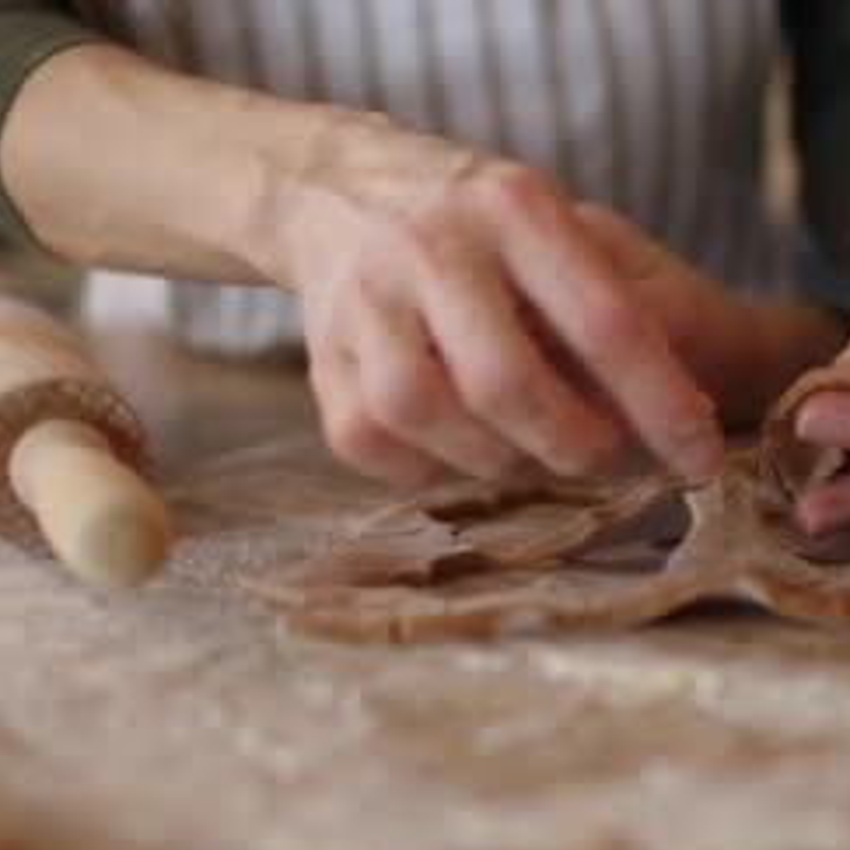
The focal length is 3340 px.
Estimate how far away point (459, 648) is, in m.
0.911
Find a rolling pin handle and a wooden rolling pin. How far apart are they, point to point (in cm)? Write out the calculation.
Rolling pin handle: pixel (89, 505), depth ≈ 91.4 cm
Wooden rolling pin: pixel (33, 428), depth ≈ 99.1 cm
Offset in the image plane ≈ 4.2 cm
Depth offset = 99.1 − 91.4 = 7.7 cm
Distance = √(offset in the image plane² + depth offset²) = √(4.2² + 7.7²) = 8.8 cm
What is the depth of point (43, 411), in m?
1.003
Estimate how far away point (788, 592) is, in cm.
92.5
